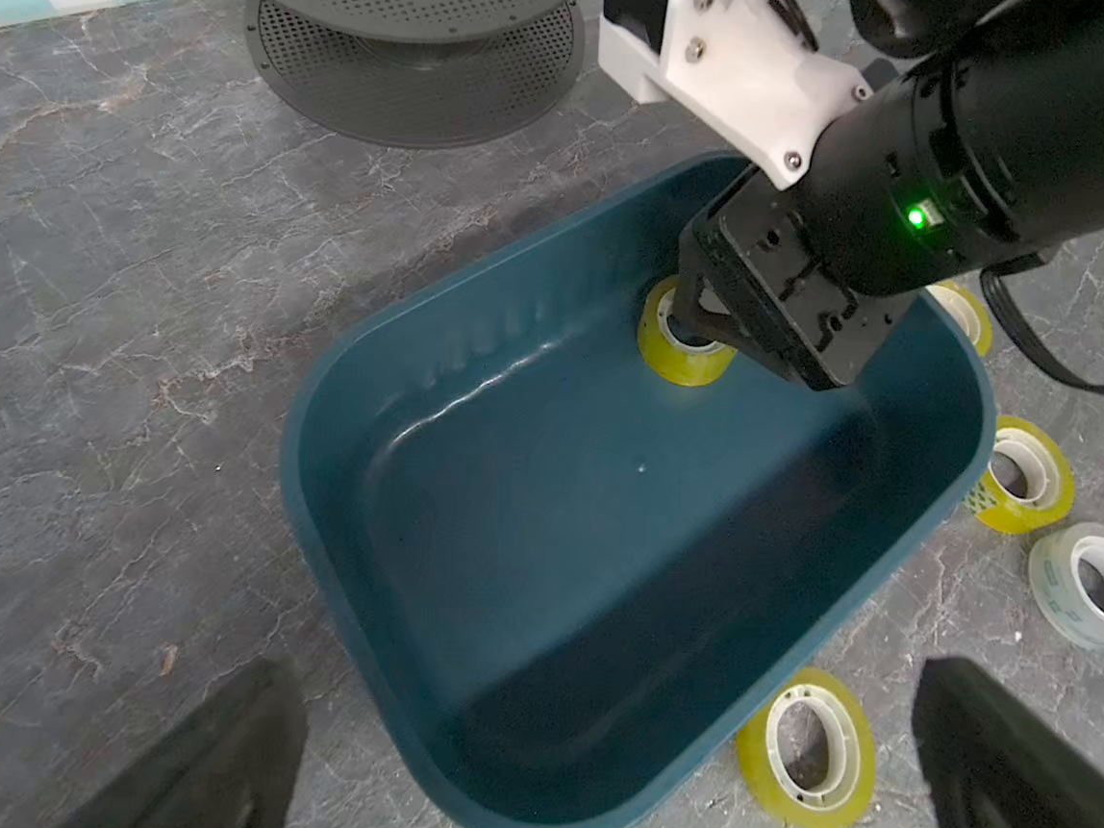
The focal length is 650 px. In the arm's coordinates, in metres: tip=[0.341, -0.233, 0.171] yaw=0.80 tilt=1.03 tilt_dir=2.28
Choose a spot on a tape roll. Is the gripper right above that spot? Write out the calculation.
Tape roll: pixel (830, 804)
Where the gripper would land: (534, 738)
Offset right in the picture ≈ 0.101 m
Offset up in the picture ≈ -0.019 m
Picture right, in the arm's axes = (cos(yaw), sin(yaw)) = (cos(0.80), sin(0.80)) = (0.697, 0.717)
Picture up, in the arm's axes = (-sin(yaw), cos(yaw)) = (-0.717, 0.697)
Move = offset right * picture right + offset up * picture up = 0.101 * (0.697, 0.717) + (-0.019) * (-0.717, 0.697) = (0.084, 0.059) m
Goal = tip + move = (0.341, -0.233) + (0.084, 0.059) = (0.425, -0.174) m
Distance to move = sqrt(0.084^2 + 0.059^2) = 0.103 m
Lined up (within 0.02 m)? 0.103 >= 0.02, so no
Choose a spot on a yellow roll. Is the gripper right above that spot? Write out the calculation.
Yellow roll: pixel (1028, 512)
Where the gripper would land: (534, 738)
Offset right in the picture ≈ 0.212 m
Offset up in the picture ≈ 0.079 m
Picture right, in the arm's axes = (cos(yaw), sin(yaw)) = (cos(0.80), sin(0.80)) = (0.697, 0.717)
Picture up, in the arm's axes = (-sin(yaw), cos(yaw)) = (-0.717, 0.697)
Move = offset right * picture right + offset up * picture up = 0.212 * (0.697, 0.717) + 0.079 * (-0.717, 0.697) = (0.091, 0.207) m
Goal = tip + move = (0.341, -0.233) + (0.091, 0.207) = (0.432, -0.026) m
Distance to move = sqrt(0.091^2 + 0.207^2) = 0.226 m
Lined up (within 0.02 m)? 0.226 >= 0.02, so no
